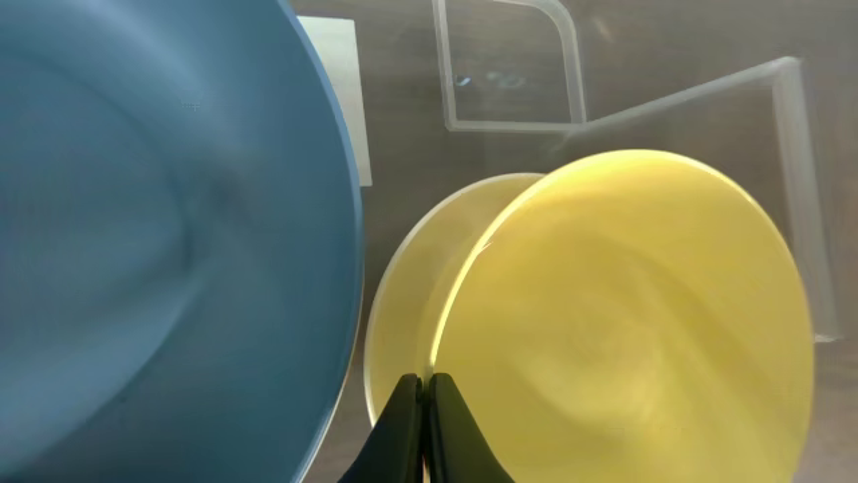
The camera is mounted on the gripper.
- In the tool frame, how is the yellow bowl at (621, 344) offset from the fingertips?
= right 6.7 cm; down 2.6 cm; forward 4.9 cm
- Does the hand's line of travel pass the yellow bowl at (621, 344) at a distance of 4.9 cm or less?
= no
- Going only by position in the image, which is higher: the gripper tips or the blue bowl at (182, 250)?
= the blue bowl at (182, 250)
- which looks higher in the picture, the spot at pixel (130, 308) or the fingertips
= the spot at pixel (130, 308)
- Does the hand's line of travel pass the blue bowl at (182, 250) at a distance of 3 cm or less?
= no
